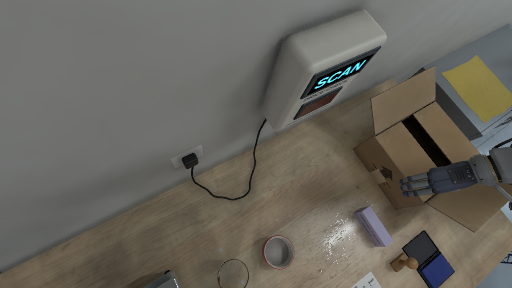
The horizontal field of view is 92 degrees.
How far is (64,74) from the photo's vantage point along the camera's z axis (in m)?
0.240

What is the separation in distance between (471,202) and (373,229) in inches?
10.77

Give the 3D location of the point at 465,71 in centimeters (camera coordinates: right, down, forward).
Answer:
(107.3, -37.1, 126.9)

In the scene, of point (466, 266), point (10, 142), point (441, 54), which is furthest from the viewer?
point (441, 54)

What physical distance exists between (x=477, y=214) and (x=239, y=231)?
657 millimetres

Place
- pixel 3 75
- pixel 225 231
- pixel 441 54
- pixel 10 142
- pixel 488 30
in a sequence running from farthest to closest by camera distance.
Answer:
pixel 488 30, pixel 441 54, pixel 225 231, pixel 10 142, pixel 3 75

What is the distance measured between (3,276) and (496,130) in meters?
3.247

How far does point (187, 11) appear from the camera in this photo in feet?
0.821

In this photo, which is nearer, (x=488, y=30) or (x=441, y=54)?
(x=441, y=54)

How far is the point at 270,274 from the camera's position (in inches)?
28.35

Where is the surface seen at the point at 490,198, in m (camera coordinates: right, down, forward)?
(0.661, 0.154, 0.699)

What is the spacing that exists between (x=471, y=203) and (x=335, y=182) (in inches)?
14.55

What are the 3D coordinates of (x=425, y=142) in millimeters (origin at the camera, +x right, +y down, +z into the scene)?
(662, -6, 968)

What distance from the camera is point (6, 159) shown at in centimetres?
29.8

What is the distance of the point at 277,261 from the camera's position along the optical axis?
72.8cm

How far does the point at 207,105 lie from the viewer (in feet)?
1.444

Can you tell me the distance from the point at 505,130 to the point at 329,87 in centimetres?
275.9

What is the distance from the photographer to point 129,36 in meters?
0.241

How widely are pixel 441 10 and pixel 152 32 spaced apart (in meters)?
0.759

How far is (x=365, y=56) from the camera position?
409 millimetres

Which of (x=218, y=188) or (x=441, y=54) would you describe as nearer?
(x=218, y=188)

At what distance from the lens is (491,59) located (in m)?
1.335

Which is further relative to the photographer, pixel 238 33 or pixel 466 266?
pixel 466 266
